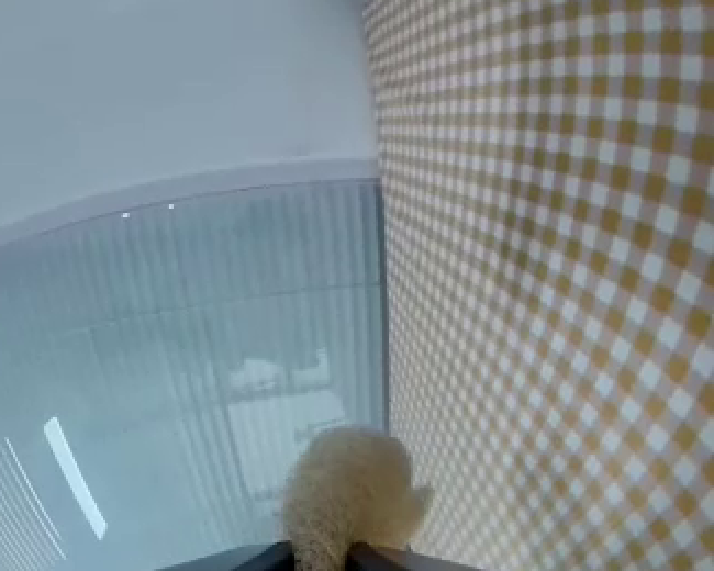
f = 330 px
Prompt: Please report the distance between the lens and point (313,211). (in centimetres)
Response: That's 47.4 centimetres.

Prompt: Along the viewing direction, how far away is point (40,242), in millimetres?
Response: Roughly 372 millimetres from the viewpoint.

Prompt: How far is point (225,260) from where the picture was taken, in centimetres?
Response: Roughly 45.2 centimetres from the viewpoint.

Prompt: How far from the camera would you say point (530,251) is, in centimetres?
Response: Maybe 20.7 centimetres.

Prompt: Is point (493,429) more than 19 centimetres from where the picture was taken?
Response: yep

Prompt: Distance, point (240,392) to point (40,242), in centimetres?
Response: The distance is about 38.0 centimetres.

